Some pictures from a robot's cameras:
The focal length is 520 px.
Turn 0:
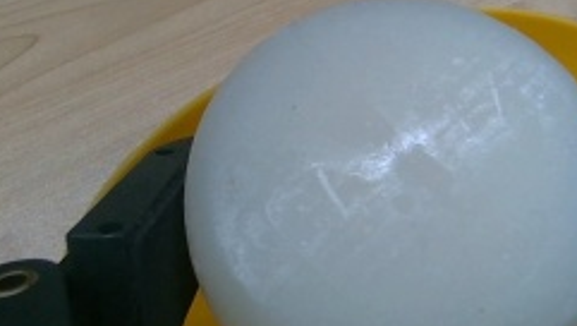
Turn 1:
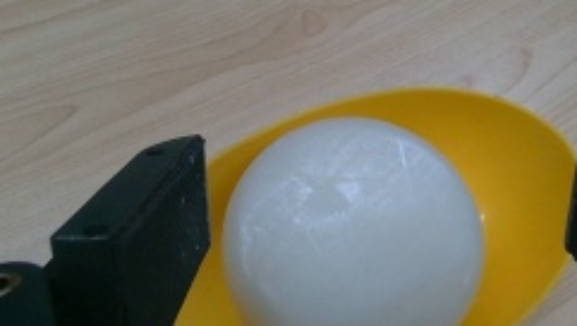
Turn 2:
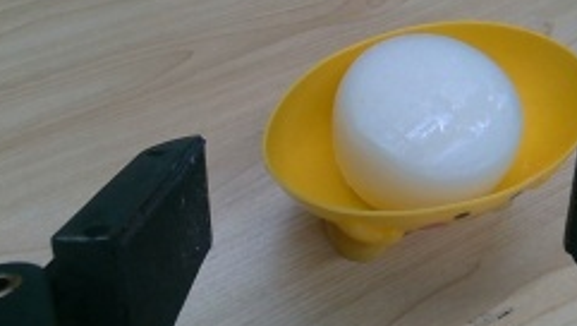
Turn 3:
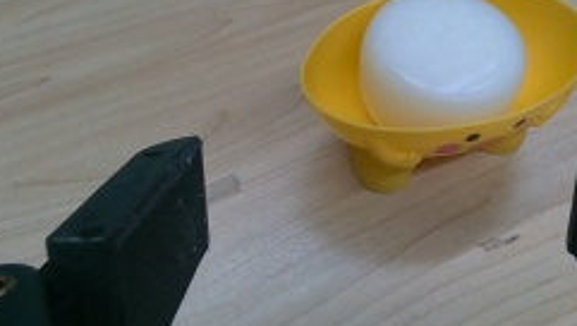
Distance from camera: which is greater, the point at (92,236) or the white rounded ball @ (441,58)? the white rounded ball @ (441,58)
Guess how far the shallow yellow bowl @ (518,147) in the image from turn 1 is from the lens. 14.8 centimetres
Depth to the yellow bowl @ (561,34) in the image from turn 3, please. 21.5 centimetres
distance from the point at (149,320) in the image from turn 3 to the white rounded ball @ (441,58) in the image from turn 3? 14.9 centimetres
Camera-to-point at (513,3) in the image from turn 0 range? 17.3 centimetres
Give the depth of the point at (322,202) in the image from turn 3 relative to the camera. 23.1 centimetres
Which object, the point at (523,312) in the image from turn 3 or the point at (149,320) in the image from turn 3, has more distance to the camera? the point at (523,312) in the image from turn 3
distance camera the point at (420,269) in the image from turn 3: 21.4 centimetres
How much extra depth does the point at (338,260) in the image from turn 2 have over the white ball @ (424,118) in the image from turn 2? 4.4 centimetres
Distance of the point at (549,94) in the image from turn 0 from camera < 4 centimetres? no
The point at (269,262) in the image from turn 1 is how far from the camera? 12.1 centimetres
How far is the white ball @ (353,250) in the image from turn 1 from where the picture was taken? 11.9 centimetres
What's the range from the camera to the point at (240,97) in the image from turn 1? 21.4 centimetres
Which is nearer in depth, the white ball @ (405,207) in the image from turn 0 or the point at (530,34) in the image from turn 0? the white ball @ (405,207) in the image from turn 0
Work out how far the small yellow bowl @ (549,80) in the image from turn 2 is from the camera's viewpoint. 19.4 centimetres
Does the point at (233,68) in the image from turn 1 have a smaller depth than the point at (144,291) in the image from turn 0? no
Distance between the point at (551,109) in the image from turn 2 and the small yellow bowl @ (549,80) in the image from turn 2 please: 1.2 centimetres
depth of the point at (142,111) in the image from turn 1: 21.2 centimetres
